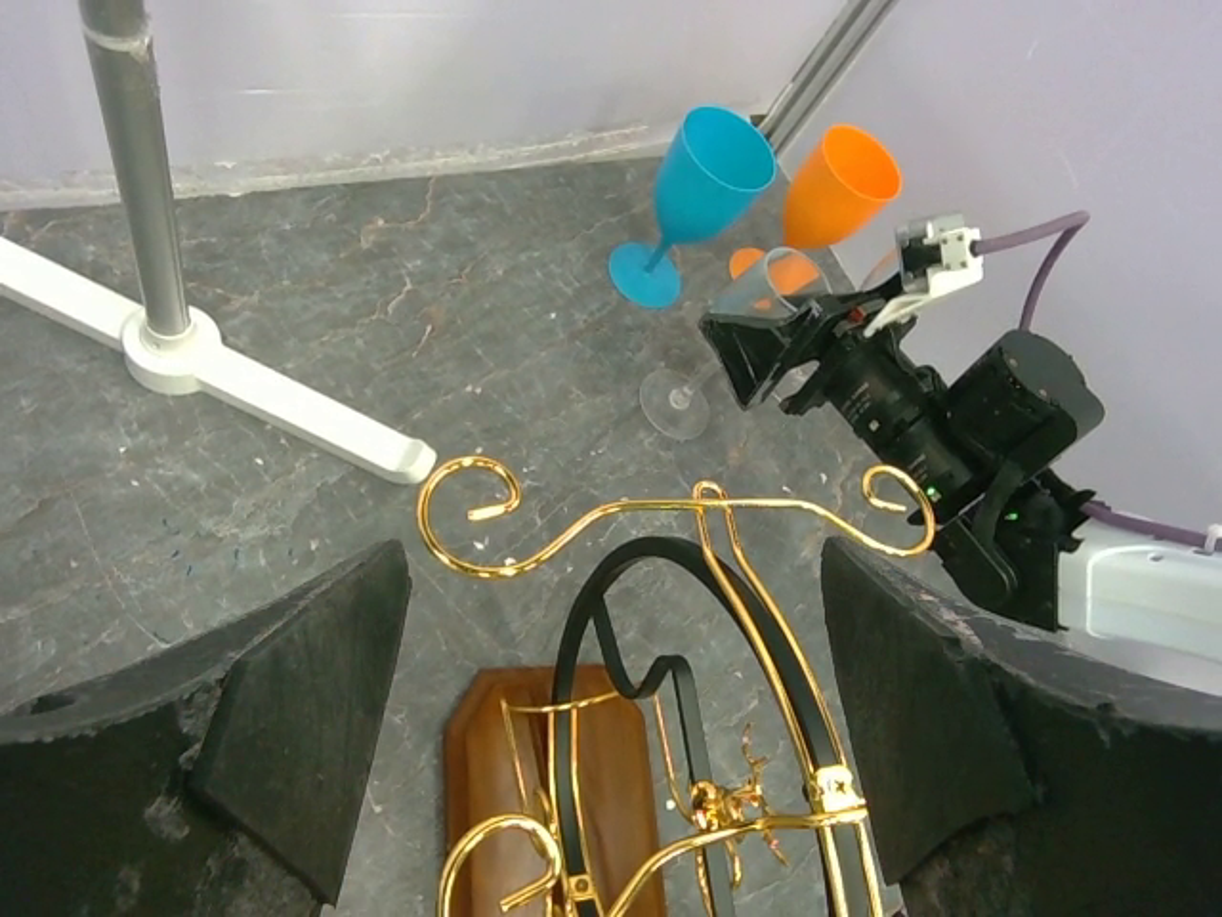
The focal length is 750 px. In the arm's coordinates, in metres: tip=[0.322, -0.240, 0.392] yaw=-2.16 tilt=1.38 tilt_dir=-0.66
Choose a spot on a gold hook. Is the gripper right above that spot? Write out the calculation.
Gold hook: at (697, 505)
Where the gripper would land: (389, 756)
Error right in the picture ≈ 0.088 m
Error up in the picture ≈ 0.078 m
Picture right, in the arm's axes = (cos(yaw), sin(yaw)) = (cos(-2.16), sin(-2.16)) = (-0.556, -0.831)
Picture up, in the arm's axes = (-sin(yaw), cos(yaw)) = (0.831, -0.556)
Move = error right × picture right + error up × picture up = 0.088 × (-0.556, -0.831) + 0.078 × (0.831, -0.556) = (0.016, -0.116) m
Target = tip + move = (0.322, -0.240) + (0.016, -0.116) = (0.338, -0.356) m
Distance to move = √(0.016² + (-0.116)²) = 0.117 m
Lined up (within 0.02 m)? 0.117 ≥ 0.02, so no
